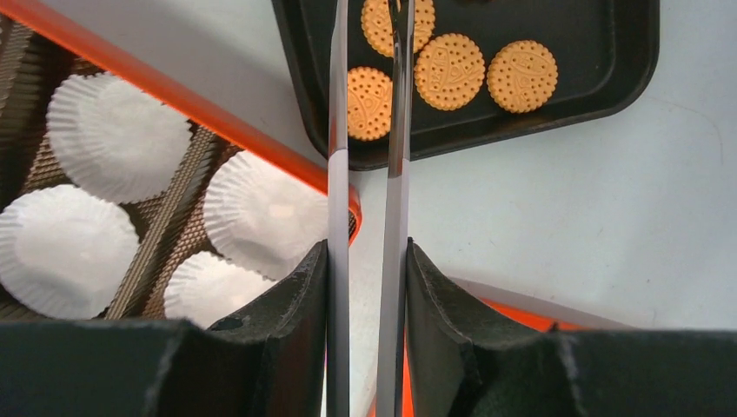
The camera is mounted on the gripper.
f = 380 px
**Would the fish cookie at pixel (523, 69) be in the half of this photo touching the neighbouring image if the neighbour went on the right?**
yes

**In the unaltered camera image, is the fish cookie to the right or left of the gripper?**
right

**Is a leftward sweep from the image centre the one that risks meeting the black tray at pixel (597, 34)?**
no

